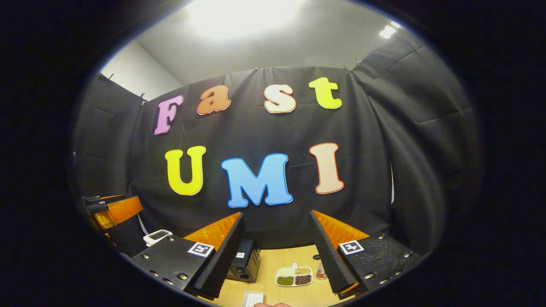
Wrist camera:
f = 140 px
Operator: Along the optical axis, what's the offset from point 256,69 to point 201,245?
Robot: -69.7 centimeters.
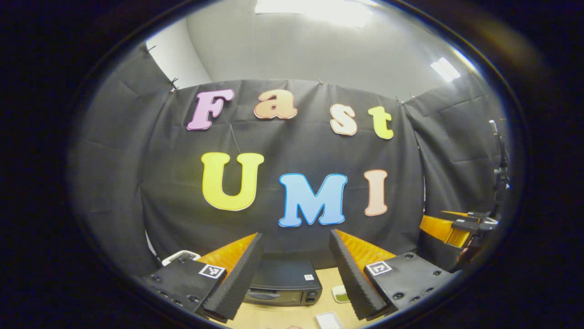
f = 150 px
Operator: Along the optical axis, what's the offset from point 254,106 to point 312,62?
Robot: 88.0 centimeters.
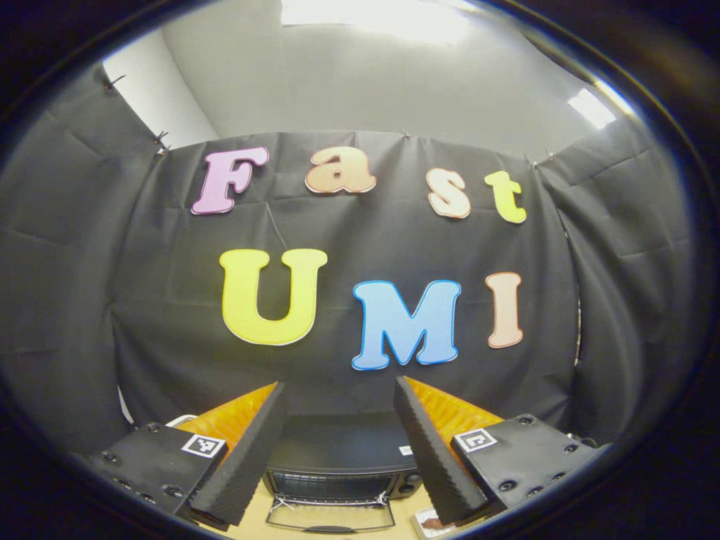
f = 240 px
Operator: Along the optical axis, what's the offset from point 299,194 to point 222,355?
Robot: -17.4 centimeters.
